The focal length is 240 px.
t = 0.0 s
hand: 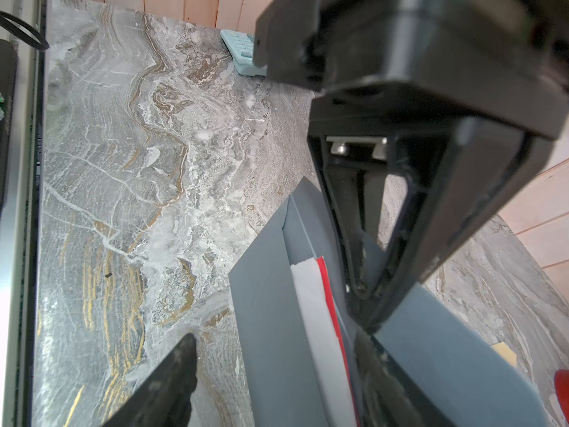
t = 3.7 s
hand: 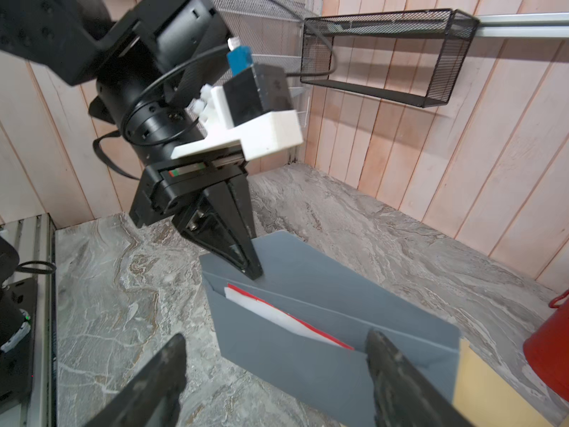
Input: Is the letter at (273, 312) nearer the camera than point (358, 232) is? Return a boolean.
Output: true
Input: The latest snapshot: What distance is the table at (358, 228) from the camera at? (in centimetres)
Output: The table at (358, 228) sits 57.0 cm from the camera.
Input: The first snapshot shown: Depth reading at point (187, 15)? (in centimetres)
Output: The estimated depth of point (187, 15) from the camera is 45.0 cm.
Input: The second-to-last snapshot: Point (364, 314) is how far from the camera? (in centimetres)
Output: The distance from the camera to point (364, 314) is 10.4 cm.
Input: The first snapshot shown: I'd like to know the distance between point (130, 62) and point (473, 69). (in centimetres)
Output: Measured point to point, point (130, 62) and point (473, 69) are 39.8 cm apart.
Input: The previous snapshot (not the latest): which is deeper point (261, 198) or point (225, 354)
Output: Between point (261, 198) and point (225, 354), the greater distance from the camera belongs to point (261, 198).
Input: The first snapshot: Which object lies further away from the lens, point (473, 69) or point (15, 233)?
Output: Of the pair point (473, 69) and point (15, 233), the one farther out is point (15, 233).
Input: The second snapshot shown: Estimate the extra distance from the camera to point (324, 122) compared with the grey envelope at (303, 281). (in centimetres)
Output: The depth of point (324, 122) exceeds that of the grey envelope at (303, 281) by 63.0 cm.
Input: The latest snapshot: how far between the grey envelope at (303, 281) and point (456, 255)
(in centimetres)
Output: Measured point to point, the grey envelope at (303, 281) and point (456, 255) are 48.7 cm apart.
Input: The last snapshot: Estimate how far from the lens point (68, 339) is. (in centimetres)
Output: From where the picture was taken, point (68, 339) is about 31.6 cm away.
